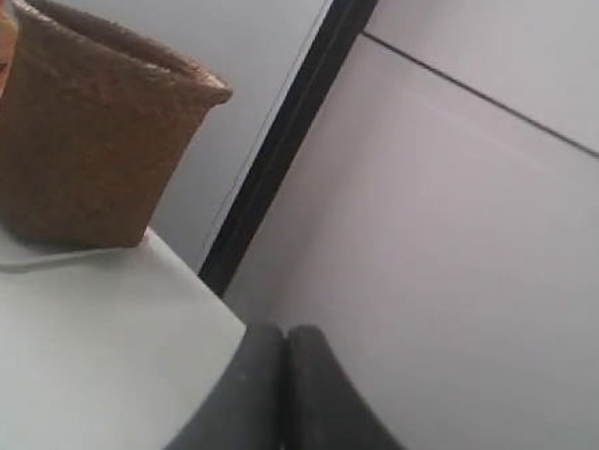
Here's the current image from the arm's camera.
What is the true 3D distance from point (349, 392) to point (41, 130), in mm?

~671 millimeters

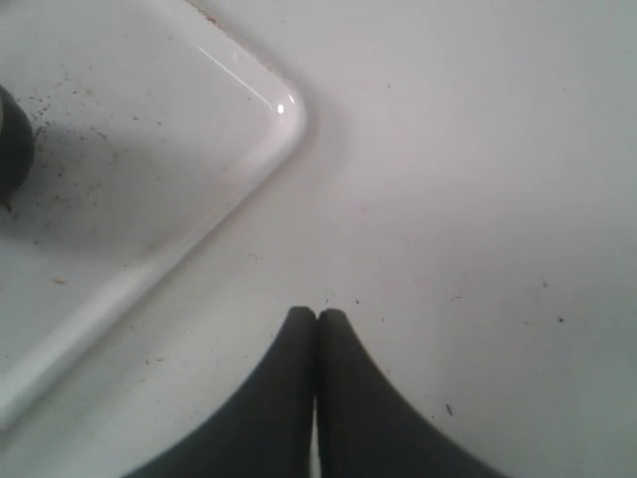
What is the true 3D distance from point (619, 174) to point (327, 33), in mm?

~193 millimeters

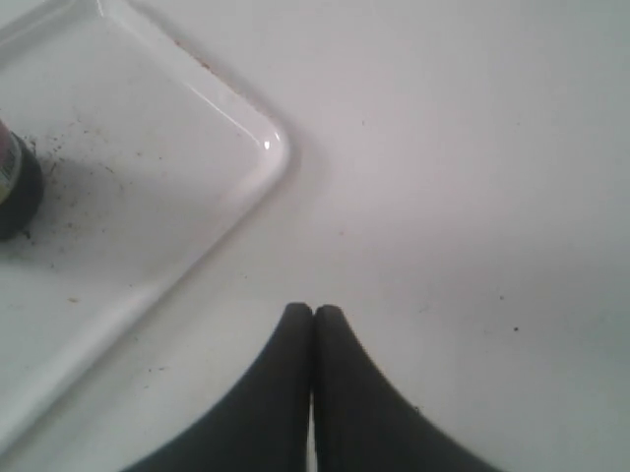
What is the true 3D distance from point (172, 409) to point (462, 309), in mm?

~168 millimeters

